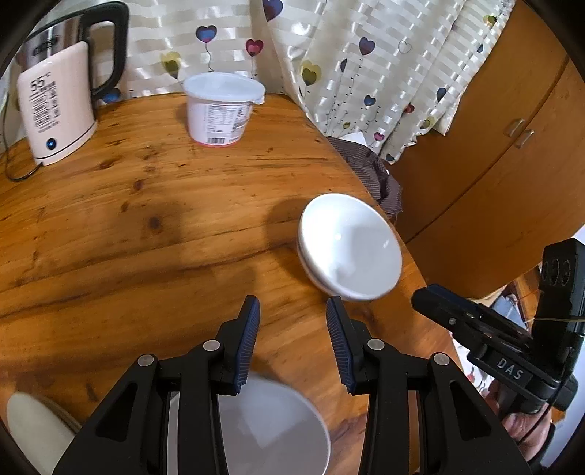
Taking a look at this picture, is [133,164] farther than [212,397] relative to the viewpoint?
Yes

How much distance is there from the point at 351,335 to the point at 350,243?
16.6cm

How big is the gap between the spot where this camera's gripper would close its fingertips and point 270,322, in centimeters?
7.9

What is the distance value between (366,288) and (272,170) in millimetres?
206

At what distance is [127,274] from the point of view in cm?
17.1

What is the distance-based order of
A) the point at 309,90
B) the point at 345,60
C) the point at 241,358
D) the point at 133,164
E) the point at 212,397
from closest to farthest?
the point at 212,397, the point at 241,358, the point at 133,164, the point at 345,60, the point at 309,90

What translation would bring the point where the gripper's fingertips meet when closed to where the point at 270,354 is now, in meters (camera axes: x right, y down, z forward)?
(-0.018, 0.062, 0.052)

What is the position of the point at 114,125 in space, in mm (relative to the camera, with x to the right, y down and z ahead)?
(-305, -208, 256)

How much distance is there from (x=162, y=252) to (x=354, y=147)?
2.134ft

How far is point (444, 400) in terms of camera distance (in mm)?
44

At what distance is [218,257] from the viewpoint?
21.4cm

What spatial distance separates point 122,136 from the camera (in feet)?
0.817

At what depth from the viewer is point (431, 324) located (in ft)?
0.853

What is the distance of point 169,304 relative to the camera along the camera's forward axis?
0.571 ft

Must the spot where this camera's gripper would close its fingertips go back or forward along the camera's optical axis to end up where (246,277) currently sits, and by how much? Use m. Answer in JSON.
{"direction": "forward", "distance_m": 0.083}

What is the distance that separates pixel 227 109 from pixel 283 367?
0.297 m

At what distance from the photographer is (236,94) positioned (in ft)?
0.757

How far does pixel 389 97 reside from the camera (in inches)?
24.15

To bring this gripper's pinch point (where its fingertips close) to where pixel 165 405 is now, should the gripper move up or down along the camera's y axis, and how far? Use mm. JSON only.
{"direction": "down", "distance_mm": 22}

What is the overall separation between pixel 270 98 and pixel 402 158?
66.6cm

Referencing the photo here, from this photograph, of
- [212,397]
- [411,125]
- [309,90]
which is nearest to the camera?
[212,397]

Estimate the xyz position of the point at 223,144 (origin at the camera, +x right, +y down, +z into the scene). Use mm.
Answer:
(-98, -148, 296)

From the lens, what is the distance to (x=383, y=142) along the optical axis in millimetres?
791

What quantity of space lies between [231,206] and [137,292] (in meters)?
0.139

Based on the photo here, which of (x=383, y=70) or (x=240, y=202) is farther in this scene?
(x=383, y=70)

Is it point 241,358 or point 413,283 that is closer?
point 241,358

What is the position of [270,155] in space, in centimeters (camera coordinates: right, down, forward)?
(-3.1, -13.6, 32.2)
